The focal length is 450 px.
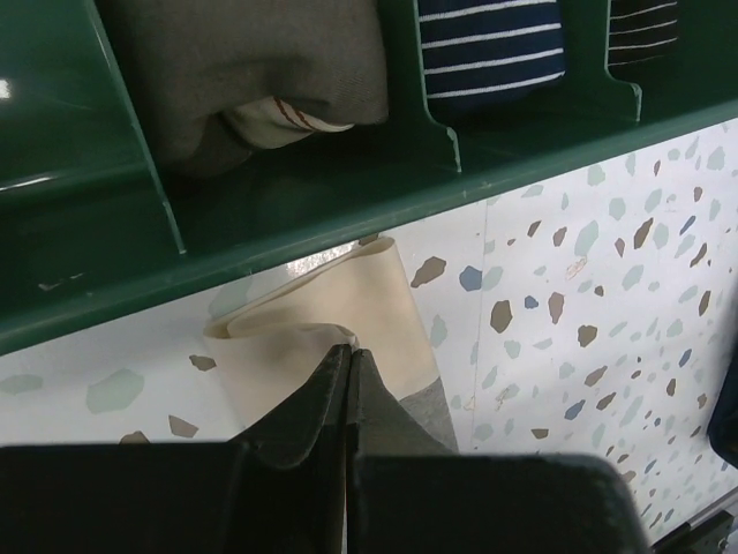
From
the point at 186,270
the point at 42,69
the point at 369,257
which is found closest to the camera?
the point at 186,270

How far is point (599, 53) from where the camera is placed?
0.398 ft

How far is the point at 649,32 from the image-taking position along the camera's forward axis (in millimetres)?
134

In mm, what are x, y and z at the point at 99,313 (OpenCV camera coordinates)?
(-43, 5, 69)

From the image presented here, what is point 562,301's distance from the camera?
0.25 meters

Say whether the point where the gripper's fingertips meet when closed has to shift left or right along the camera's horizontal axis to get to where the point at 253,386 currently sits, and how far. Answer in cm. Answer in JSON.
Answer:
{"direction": "left", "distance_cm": 4.0}

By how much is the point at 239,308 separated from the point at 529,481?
0.492ft

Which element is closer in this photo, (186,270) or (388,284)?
(186,270)

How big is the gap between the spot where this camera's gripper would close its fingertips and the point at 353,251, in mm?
50

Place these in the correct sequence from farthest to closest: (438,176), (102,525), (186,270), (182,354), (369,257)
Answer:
(369,257) → (182,354) → (438,176) → (186,270) → (102,525)

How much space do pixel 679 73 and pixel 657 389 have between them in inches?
10.81

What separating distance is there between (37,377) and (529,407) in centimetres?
24.4

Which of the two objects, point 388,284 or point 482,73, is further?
point 388,284

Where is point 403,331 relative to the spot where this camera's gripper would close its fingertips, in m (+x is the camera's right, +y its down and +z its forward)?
(0.020, -0.001, 0.055)

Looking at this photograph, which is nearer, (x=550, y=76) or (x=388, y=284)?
(x=550, y=76)

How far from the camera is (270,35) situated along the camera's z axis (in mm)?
81

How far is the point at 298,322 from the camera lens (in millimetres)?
178

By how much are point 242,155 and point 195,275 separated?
0.209 feet

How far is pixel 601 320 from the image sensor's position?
0.28 metres

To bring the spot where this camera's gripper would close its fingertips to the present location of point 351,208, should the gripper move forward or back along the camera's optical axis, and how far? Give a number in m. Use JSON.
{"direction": "back", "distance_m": 0.061}

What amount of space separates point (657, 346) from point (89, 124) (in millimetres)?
356

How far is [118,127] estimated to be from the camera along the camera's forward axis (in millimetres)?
131

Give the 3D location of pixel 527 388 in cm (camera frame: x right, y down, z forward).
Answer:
(8.9, 6.4, 26.5)

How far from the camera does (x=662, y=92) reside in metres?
0.14

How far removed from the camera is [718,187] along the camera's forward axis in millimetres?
290

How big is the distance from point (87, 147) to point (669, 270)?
1.066 ft

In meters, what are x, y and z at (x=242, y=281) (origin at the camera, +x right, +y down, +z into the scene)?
(-0.049, 0.000, 0.165)
